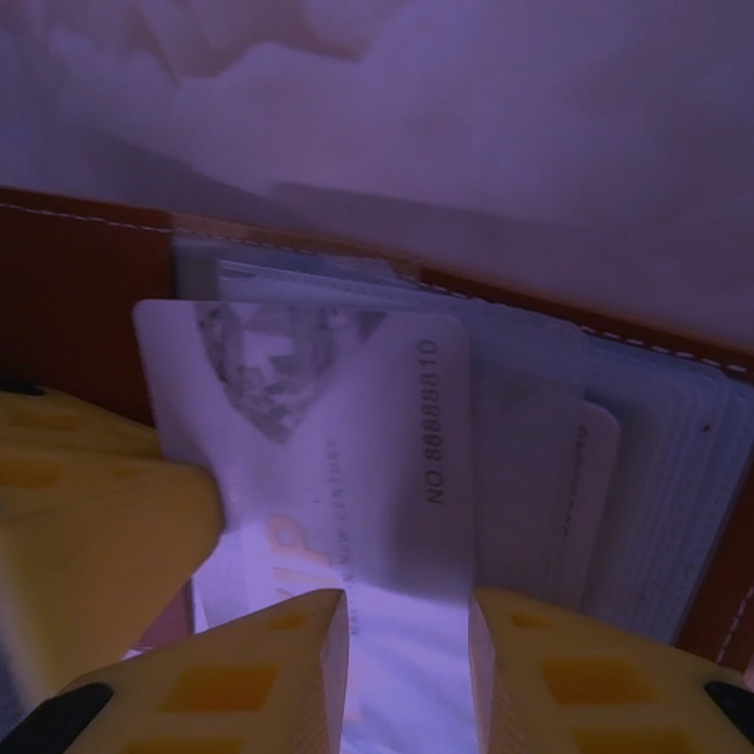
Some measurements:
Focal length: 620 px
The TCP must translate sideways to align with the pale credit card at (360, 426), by 0.007 metres left.
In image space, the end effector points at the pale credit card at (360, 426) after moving up.
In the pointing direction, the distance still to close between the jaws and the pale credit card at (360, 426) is 0.009 metres.
